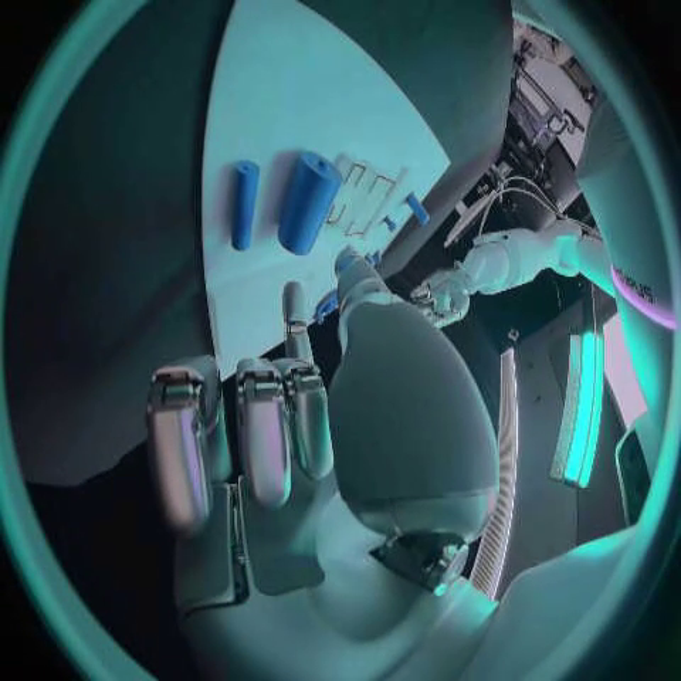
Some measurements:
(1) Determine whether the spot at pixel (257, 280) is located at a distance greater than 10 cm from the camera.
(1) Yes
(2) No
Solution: 1
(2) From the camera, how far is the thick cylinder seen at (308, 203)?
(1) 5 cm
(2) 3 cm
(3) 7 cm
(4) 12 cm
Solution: 4
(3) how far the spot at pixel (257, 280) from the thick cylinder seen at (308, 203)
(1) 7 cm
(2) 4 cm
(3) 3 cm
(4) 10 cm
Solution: 4
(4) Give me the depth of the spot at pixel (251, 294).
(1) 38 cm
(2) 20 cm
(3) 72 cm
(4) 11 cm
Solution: 2
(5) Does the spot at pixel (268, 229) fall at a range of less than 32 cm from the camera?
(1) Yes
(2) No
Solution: 1
